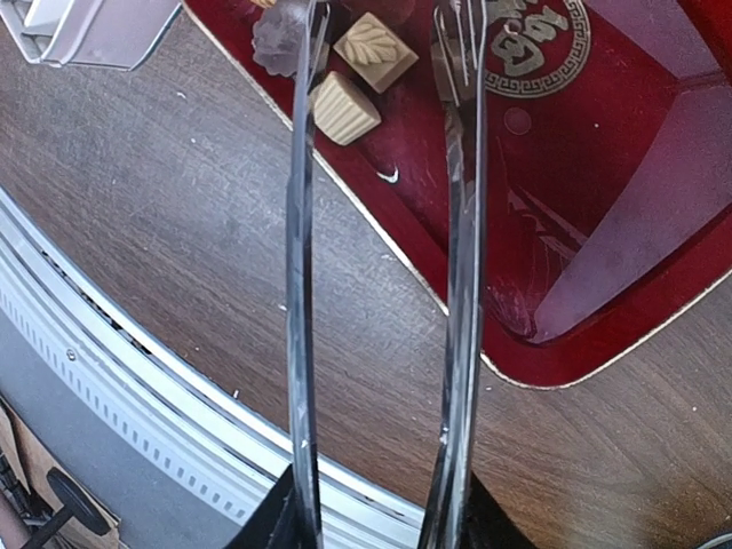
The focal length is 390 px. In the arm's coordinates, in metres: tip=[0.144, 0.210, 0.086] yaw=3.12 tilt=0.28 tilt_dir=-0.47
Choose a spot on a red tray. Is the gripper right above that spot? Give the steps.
Red tray: pixel (611, 97)
Going straight down, the gripper lands at: (422, 347)
Gap right in the image ≈ 0.071 m
Gap up in the image ≈ 0.106 m
Image right, in the arm's axes = (cos(yaw), sin(yaw)) = (cos(3.12), sin(3.12)) = (-1.000, 0.022)
Image up, in the arm's axes = (-sin(yaw), cos(yaw)) = (-0.022, -1.000)
Move = gap right × image right + gap up × image up = 0.071 × (-1.000, 0.022) + 0.106 × (-0.022, -1.000) = (-0.073, -0.104) m
New position = tip + move = (0.144, 0.210) + (-0.073, -0.104) = (0.071, 0.106) m
Distance to move = √((-0.073)² + (-0.104)²) = 0.127 m
Lined up (within 0.02 m)? 0.127 ≥ 0.02, so no
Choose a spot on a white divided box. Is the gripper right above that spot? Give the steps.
White divided box: pixel (103, 33)
Going straight down, the gripper lands at: (422, 347)
Gap right in the image ≈ -0.124 m
Gap up in the image ≈ 0.144 m
Image right, in the arm's axes = (cos(yaw), sin(yaw)) = (cos(3.12), sin(3.12)) = (-1.000, 0.022)
Image up, in the arm's axes = (-sin(yaw), cos(yaw)) = (-0.022, -1.000)
Move = gap right × image right + gap up × image up = -0.124 × (-1.000, 0.022) + 0.144 × (-0.022, -1.000) = (0.121, -0.147) m
New position = tip + move = (0.144, 0.210) + (0.121, -0.147) = (0.265, 0.063) m
Distance to move = √(0.121² + (-0.147)²) = 0.190 m
Lined up (within 0.02 m)? 0.190 ≥ 0.02, so no
